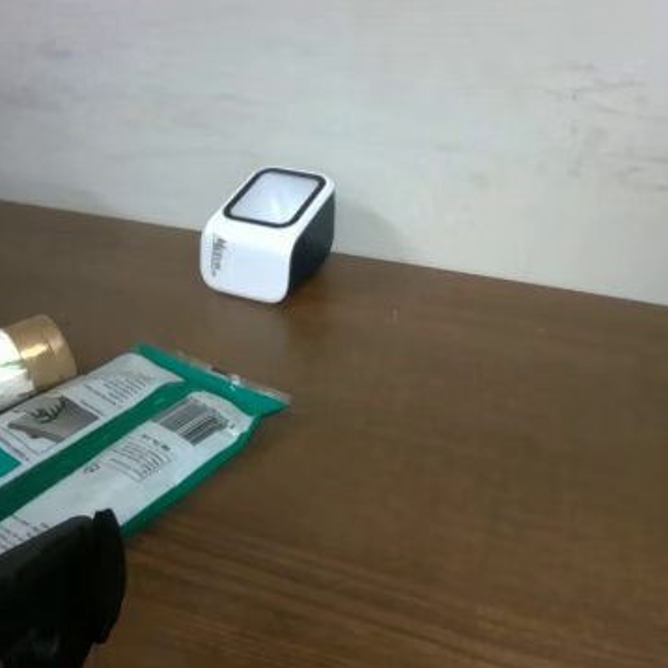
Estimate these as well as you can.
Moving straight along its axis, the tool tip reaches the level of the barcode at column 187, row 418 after 24 centimeters.
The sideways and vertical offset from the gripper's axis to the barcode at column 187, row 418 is 13 centimeters to the left and 13 centimeters down.
